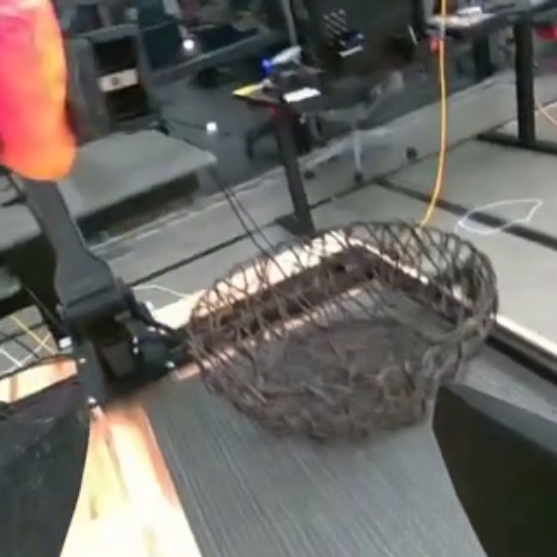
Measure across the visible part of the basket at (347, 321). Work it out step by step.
Physical span ≈ 28.4 cm
Edge pixels: (202, 375), (495, 291)
Apparent span = √((495 − 202)² + (375 − 291)²) = 305 px
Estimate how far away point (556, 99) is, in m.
3.625
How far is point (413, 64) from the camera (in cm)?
230.9
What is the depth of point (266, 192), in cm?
371.9
